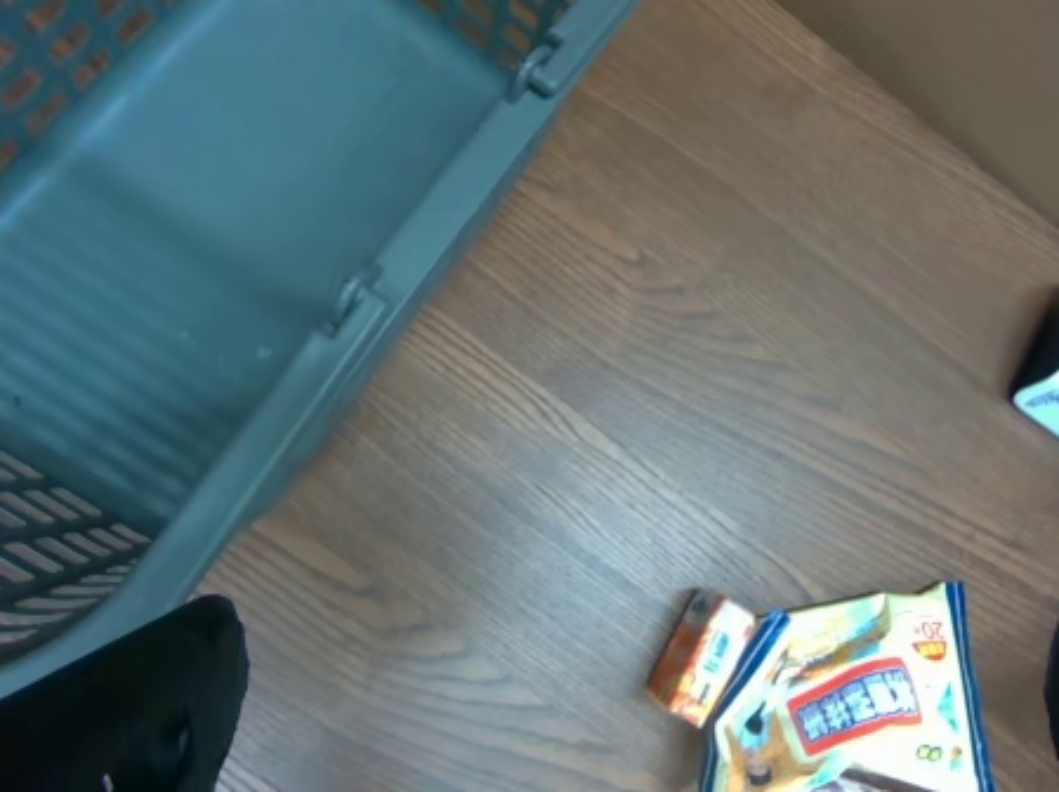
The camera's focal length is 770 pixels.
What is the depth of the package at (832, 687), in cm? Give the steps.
True size ≈ 16.7 cm
Edges: (727, 687), (975, 687)
Size in pixels = 975 − 727 = 248 px
Depth = focal length × true size ÷ size in pixels = 770 × 16.7 ÷ 248 = 51.9 cm
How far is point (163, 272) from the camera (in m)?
0.454
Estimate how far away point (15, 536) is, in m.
0.310
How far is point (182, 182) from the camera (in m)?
0.466
